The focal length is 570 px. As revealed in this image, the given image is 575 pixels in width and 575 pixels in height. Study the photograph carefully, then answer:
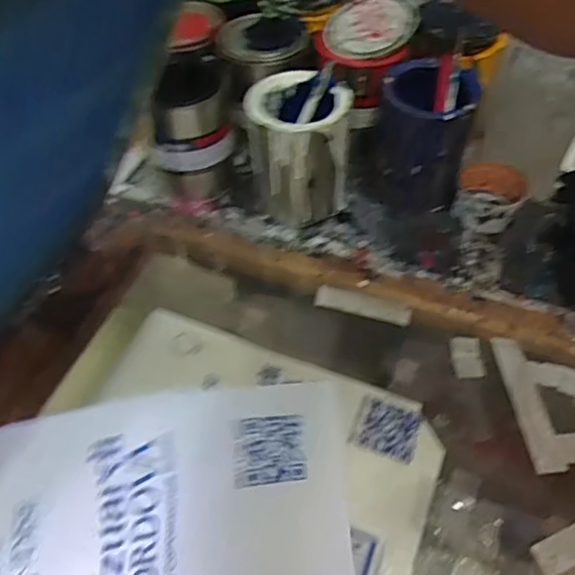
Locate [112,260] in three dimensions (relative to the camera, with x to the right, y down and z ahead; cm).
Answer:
(-19.8, -3.0, 64.9)

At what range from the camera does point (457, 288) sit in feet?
2.014

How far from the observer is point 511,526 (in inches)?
18.41

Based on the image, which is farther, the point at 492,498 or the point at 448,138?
the point at 448,138

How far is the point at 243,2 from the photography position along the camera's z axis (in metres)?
0.708

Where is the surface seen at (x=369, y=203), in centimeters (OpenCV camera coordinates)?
(9.9, -10.2, 69.3)

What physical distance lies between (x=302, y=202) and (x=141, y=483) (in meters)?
0.364

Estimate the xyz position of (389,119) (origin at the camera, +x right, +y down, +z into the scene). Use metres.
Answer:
(0.105, -0.173, 0.590)

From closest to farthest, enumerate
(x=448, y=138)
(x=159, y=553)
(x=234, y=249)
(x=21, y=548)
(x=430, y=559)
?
(x=21, y=548), (x=159, y=553), (x=430, y=559), (x=448, y=138), (x=234, y=249)

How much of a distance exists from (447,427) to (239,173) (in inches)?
15.93

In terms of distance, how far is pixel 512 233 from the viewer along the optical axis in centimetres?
66.0

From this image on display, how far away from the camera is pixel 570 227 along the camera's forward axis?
0.669 m

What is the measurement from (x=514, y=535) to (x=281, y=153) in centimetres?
40.7

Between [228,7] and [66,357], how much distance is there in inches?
17.79

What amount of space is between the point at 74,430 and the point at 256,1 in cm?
56.1

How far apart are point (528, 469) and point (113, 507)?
35.1 cm

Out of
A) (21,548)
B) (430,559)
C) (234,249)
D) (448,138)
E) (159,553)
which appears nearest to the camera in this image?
(21,548)

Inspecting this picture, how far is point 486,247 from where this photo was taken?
644 mm

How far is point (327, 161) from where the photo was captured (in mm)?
613

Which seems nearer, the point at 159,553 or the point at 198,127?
the point at 159,553

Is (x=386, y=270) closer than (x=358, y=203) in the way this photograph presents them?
Yes

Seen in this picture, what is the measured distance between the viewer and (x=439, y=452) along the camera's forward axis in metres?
0.501

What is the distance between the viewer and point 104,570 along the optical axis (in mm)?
364
